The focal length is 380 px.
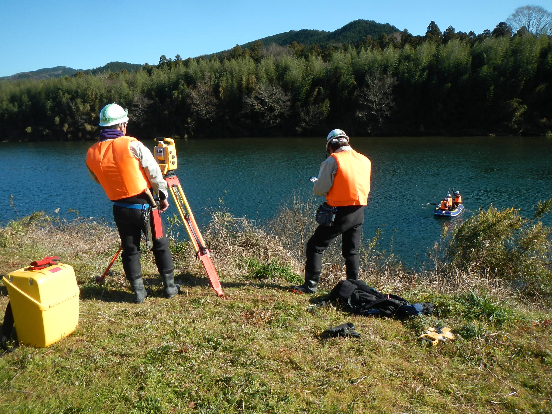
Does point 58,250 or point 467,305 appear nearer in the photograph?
point 467,305

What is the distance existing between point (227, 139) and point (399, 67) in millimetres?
21306

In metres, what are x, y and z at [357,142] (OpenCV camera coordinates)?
(7.81, -6.14, 35.88)

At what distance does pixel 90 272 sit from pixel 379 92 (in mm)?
41279

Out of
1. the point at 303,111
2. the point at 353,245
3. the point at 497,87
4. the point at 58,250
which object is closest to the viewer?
the point at 353,245

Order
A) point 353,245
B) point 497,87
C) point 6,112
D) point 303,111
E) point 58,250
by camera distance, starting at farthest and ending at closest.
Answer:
point 6,112, point 303,111, point 497,87, point 58,250, point 353,245

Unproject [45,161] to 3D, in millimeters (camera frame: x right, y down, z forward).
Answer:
(-19085, -3759, 31109)

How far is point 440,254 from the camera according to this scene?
9727mm

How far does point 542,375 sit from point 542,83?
144ft

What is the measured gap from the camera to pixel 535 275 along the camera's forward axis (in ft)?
23.3

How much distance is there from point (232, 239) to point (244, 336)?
3227mm

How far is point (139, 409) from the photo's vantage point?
2379 mm

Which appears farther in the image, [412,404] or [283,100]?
[283,100]

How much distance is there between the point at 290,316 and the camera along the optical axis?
3.64 meters

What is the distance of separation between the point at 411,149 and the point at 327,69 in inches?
794

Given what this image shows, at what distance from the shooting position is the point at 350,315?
3.71m

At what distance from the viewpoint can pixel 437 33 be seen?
2234 inches

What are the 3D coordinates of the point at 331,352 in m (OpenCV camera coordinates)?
(0.44, 1.16, 2.99)

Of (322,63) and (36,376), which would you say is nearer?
(36,376)

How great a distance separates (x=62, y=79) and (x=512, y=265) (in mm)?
63498

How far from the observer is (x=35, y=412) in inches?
91.1

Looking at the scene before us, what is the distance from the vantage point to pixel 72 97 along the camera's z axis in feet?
172

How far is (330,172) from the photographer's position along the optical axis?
13.3ft
